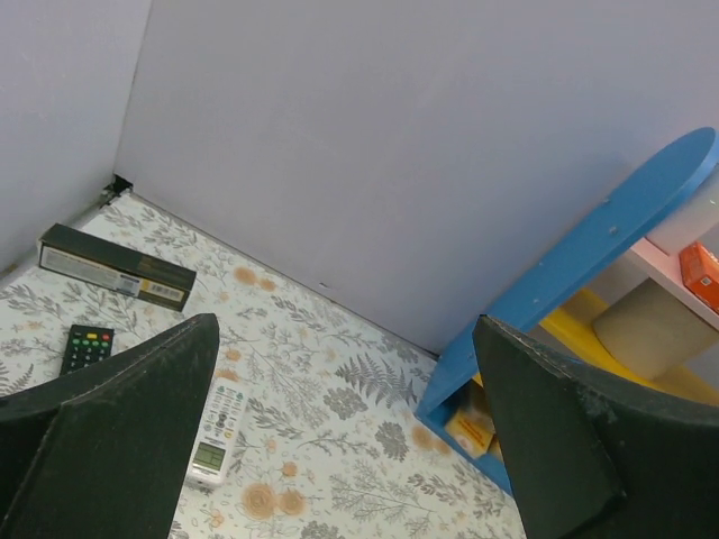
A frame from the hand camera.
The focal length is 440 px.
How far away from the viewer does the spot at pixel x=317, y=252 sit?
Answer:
78.3 cm.
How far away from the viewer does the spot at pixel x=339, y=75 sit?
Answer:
60.9 cm.
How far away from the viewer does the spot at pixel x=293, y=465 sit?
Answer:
55.2 cm.
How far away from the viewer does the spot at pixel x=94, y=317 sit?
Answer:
55.1 cm.
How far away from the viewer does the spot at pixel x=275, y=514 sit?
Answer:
50.0 cm.
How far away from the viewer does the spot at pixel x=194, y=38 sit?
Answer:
60.8 cm.
